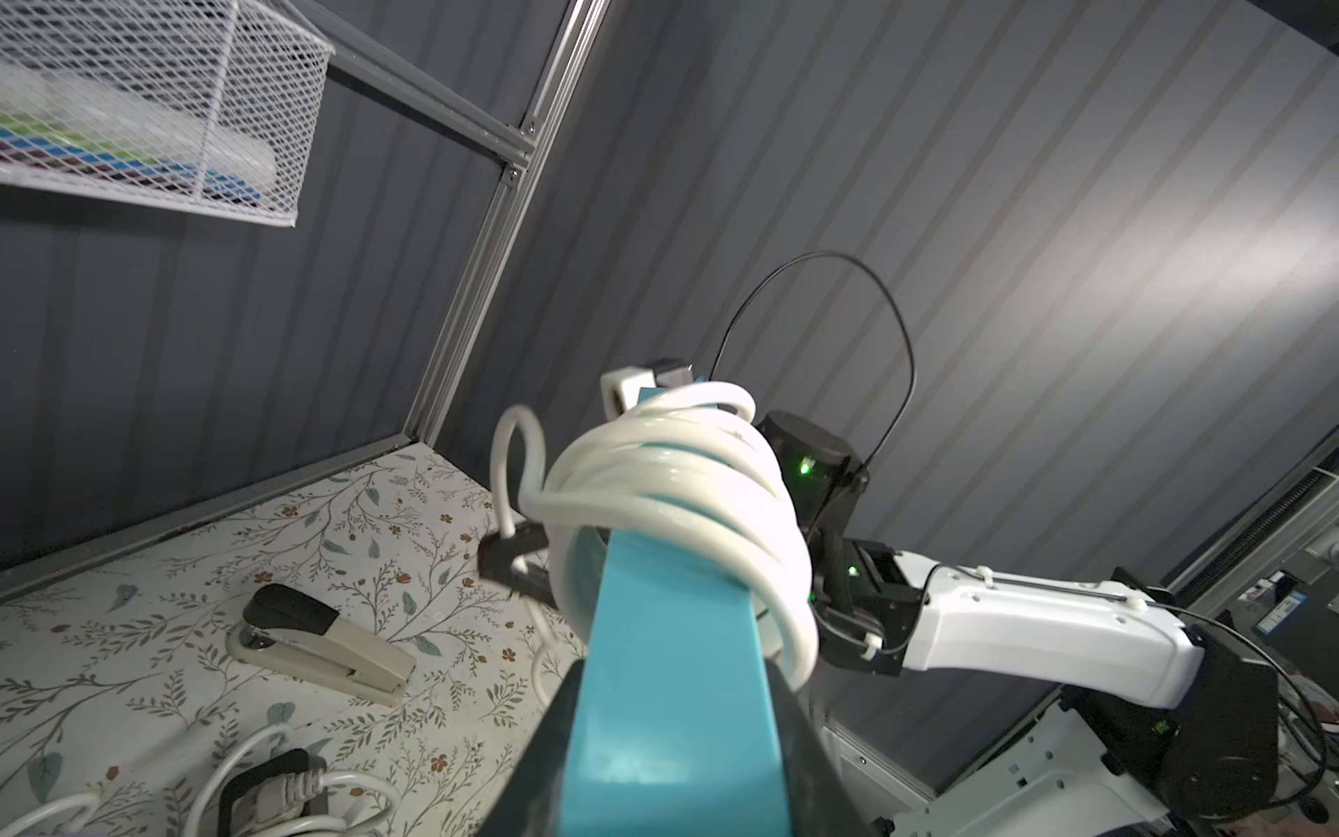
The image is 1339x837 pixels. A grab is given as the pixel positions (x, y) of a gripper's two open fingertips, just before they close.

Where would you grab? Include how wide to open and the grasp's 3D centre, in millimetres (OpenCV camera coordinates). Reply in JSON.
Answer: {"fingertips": [[259, 667], [366, 621]], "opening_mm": 84, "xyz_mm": [-313, 187, 418]}

